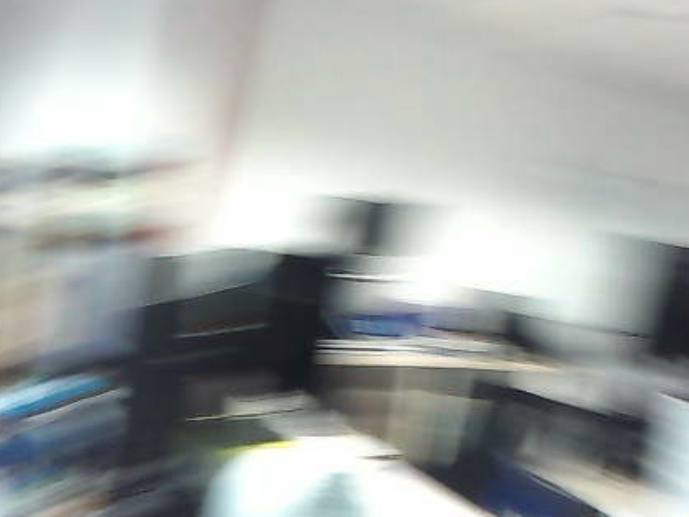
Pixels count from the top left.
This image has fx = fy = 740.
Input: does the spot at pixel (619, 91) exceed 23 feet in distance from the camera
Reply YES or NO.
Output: NO
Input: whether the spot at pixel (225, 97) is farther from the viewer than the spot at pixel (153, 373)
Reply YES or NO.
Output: YES
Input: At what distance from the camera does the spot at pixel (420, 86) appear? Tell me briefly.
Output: Around 10.7 feet.
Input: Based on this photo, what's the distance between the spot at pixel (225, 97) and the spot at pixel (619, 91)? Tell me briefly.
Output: Around 6.0 feet, point to point.
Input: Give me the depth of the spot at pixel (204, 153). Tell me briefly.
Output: I'd estimate 9.6 feet.
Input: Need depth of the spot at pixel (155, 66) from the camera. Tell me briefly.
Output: 9.4 feet or so.
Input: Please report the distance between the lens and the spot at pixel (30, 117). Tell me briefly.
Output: About 9.0 feet.
